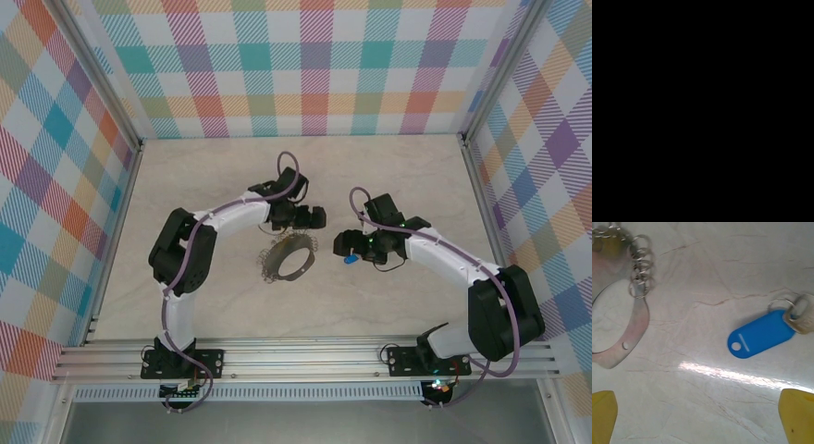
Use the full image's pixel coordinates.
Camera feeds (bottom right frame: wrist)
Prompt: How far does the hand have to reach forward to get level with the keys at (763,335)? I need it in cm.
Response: It's 5.2cm.

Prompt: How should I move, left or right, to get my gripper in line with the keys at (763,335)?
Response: It's right for the keys at (763,335).

